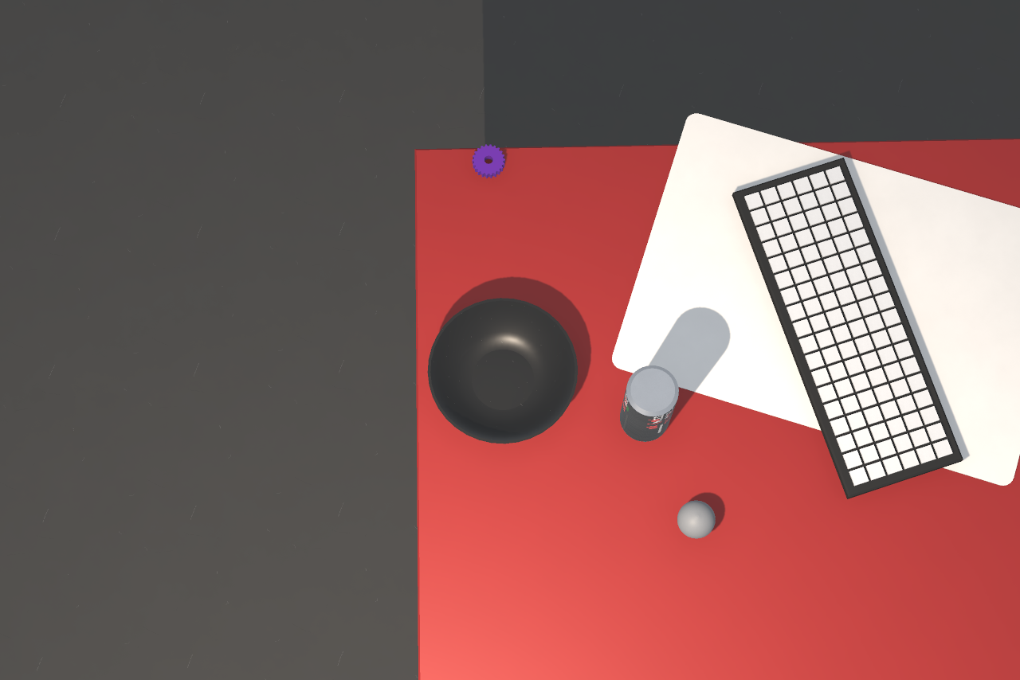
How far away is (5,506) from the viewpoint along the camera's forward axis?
2.712 m

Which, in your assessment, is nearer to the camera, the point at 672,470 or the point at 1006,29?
the point at 672,470

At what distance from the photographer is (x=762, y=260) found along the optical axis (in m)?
2.155

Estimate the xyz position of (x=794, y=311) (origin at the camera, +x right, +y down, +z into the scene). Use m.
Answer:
(0.307, -0.031, 2.138)

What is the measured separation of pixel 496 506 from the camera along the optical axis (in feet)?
6.899

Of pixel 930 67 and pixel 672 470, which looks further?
pixel 930 67

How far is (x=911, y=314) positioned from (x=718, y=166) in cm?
26.6

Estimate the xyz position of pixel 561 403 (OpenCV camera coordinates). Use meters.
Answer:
(0.054, 0.067, 2.096)

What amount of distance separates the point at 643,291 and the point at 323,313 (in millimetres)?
742

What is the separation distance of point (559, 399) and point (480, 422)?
0.087 meters

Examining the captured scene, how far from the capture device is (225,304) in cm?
278.4

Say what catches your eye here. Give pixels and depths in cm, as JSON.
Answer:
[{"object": "keyboard", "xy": [846, 328], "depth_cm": 213.3}, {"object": "gear", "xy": [486, 155], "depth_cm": 219.1}]

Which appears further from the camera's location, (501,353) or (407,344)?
(407,344)

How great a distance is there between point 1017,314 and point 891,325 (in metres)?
0.142

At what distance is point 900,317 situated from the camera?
84.22 inches

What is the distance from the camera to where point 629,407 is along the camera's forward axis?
2.009m

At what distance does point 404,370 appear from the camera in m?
2.760

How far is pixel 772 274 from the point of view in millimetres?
2152
